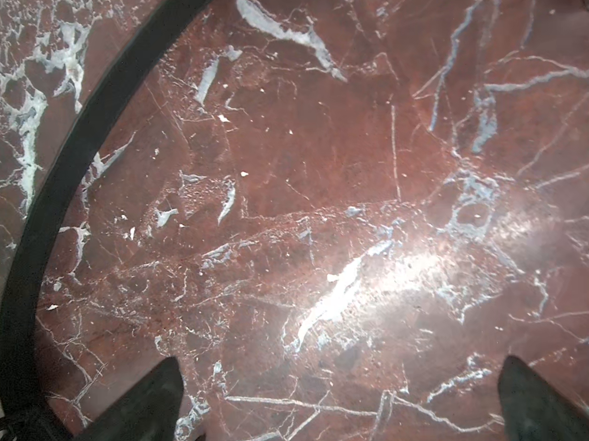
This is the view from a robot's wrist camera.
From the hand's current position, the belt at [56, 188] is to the left.
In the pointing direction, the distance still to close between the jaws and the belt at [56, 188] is 0.183 m.
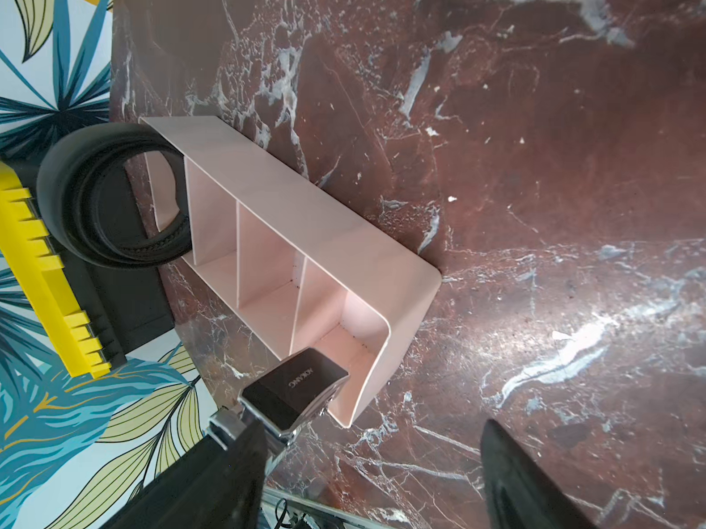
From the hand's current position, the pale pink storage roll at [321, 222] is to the left.
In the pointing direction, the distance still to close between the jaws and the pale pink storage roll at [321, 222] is 0.146 m.
